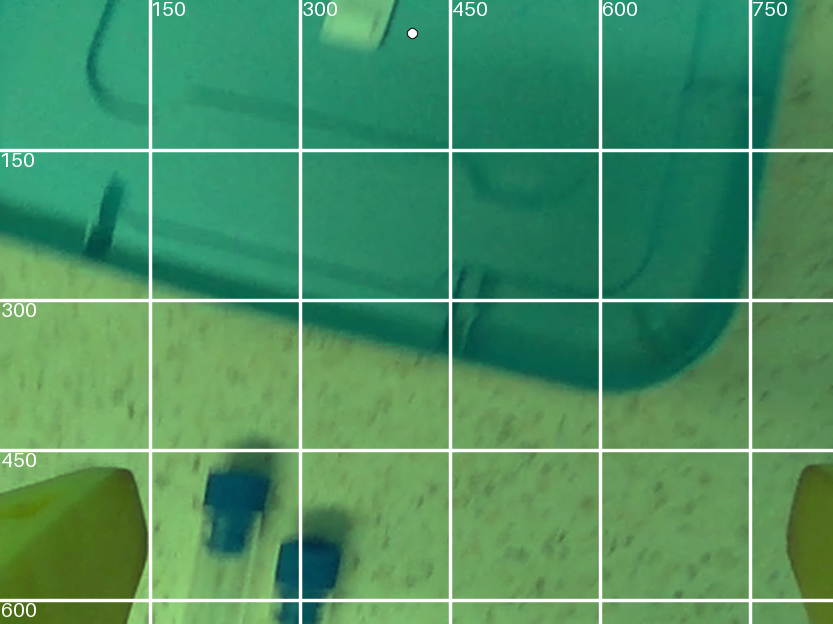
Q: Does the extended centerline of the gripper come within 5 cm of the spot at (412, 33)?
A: yes
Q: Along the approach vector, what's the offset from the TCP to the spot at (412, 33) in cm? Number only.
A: 16.7
